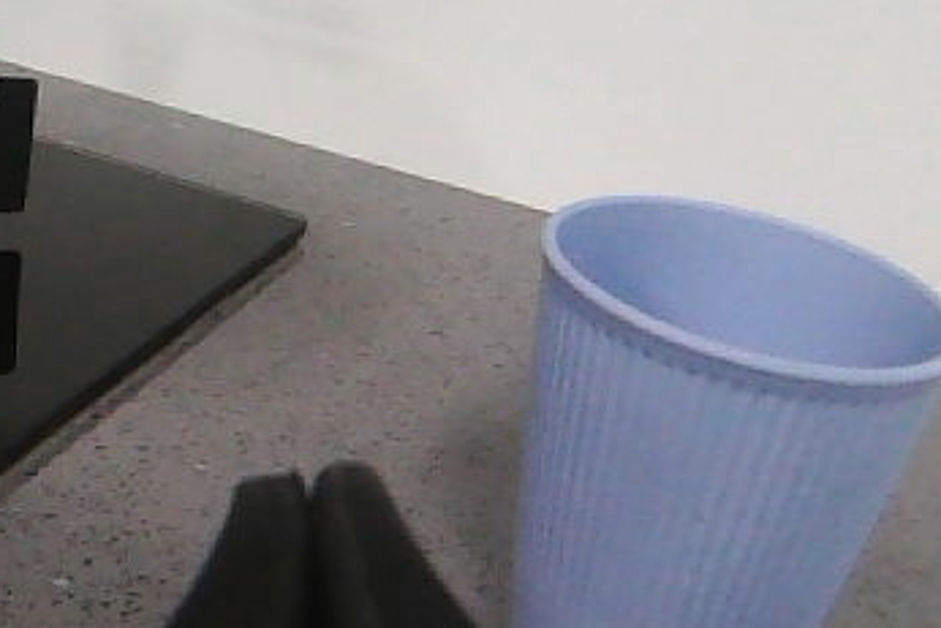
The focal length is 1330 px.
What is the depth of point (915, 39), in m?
0.53
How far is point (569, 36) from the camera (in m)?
0.58
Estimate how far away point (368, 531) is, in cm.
9.7
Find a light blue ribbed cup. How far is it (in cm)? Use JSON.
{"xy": [743, 371], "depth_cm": 23.5}
